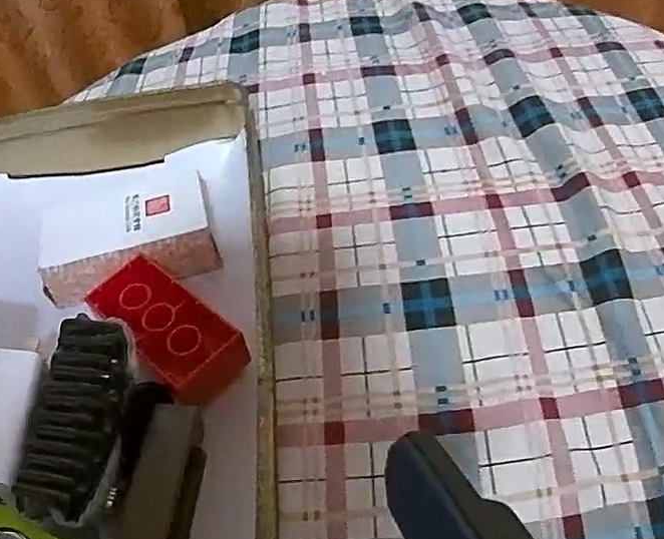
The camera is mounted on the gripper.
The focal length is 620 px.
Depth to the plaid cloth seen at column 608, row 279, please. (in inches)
9.9 inches from the camera.

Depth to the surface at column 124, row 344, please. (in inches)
7.6 inches from the camera.

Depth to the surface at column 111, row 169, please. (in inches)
12.3 inches from the camera.

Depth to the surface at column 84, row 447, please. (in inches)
6.6 inches from the camera.

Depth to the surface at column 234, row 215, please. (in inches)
11.1 inches from the camera.

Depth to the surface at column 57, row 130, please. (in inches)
11.7 inches from the camera.

